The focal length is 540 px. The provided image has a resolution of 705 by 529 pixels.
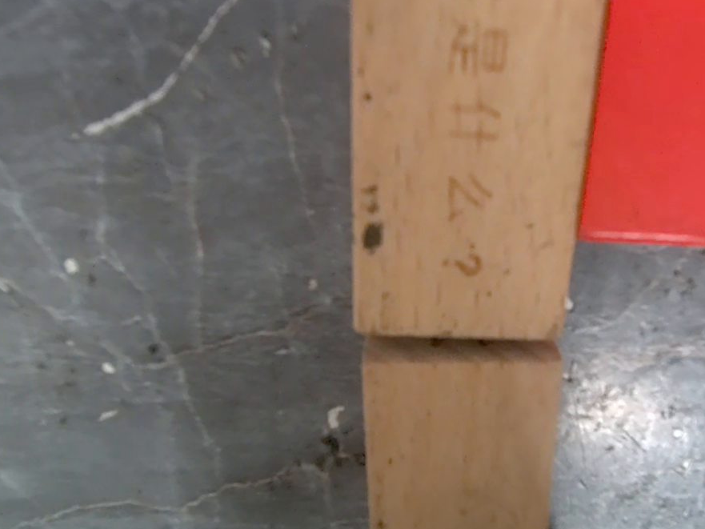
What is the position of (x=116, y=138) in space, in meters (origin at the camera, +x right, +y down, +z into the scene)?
(-0.028, -0.014, 0.075)

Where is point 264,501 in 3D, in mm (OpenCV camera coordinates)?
(-14, 36, 89)

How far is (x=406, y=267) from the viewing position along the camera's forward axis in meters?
0.059

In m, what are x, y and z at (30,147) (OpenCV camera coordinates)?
(-0.039, -0.013, 0.077)

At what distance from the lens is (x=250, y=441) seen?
0.086m

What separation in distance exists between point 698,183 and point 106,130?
0.071 m

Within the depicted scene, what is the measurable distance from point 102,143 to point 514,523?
0.233 feet

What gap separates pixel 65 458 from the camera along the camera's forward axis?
0.298ft

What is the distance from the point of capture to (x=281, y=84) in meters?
0.070

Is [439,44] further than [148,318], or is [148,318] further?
[148,318]

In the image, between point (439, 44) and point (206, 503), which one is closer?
point (439, 44)

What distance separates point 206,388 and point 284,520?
0.083ft

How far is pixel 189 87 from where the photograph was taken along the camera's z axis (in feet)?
0.236

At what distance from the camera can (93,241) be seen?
79 mm

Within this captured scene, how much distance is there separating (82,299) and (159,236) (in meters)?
0.015

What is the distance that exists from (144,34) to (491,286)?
0.162 ft

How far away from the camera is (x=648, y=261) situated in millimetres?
70

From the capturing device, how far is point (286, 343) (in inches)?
3.16

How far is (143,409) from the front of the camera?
8.6 centimetres

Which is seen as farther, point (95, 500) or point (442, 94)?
point (95, 500)

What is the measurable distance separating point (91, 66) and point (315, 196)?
0.029m
